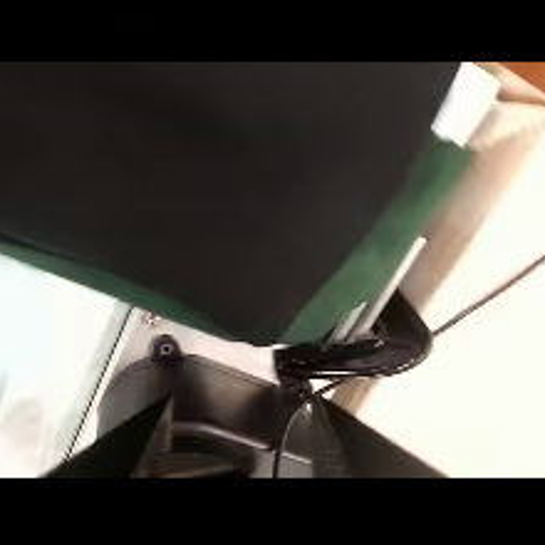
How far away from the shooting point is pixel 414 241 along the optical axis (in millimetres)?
414

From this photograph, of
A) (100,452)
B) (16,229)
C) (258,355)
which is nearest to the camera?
(100,452)

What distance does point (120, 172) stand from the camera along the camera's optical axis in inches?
12.26

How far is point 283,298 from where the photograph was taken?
0.373m

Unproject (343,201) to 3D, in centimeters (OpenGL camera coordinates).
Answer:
(4.3, 4.3, -35.1)

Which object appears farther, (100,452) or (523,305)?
(523,305)

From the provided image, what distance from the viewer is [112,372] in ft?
1.368

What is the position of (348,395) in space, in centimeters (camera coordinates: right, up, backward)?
(6.3, -10.3, -47.8)

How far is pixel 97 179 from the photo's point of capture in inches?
12.21

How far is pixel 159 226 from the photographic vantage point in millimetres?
328

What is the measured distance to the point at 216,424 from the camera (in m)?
0.368

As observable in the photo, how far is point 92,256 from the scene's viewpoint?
33.4 centimetres

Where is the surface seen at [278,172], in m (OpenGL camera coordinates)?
(0.003, 0.057, -0.329)

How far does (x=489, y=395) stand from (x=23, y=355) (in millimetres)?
393

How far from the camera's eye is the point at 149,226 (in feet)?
1.073

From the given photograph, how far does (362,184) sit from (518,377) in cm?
27.3

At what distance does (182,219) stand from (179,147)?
4.1 centimetres

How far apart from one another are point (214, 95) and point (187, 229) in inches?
2.99

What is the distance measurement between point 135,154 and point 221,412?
18.1cm

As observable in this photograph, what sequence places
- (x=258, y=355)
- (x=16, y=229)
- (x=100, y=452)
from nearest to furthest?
(x=100, y=452) → (x=16, y=229) → (x=258, y=355)

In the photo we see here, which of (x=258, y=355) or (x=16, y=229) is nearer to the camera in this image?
(x=16, y=229)

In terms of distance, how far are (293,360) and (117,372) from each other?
13.4 centimetres

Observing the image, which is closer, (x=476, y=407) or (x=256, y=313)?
(x=256, y=313)
